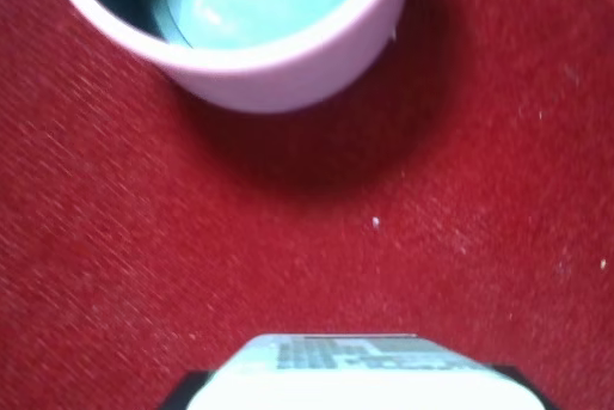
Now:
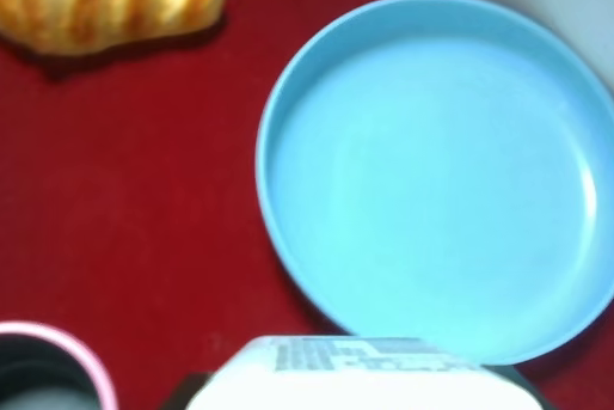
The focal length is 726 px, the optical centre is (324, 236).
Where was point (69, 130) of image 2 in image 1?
out of view
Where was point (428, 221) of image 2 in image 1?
out of view
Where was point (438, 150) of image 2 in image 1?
out of view
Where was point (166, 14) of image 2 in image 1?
out of view
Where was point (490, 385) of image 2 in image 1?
on the gripper
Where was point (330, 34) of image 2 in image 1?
out of view
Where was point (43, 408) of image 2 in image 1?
out of view
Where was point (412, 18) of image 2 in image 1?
out of view
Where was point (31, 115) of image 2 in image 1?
out of view
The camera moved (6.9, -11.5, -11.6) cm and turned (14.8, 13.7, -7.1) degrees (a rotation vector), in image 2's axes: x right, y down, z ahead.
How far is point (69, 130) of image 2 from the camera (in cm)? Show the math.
Same point in image 1: out of view, so can't triangulate
Depth by eye ≈ 37.9 cm
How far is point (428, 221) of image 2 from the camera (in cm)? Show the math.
Same point in image 1: out of view, so can't triangulate
Depth by eye ≈ 39.7 cm
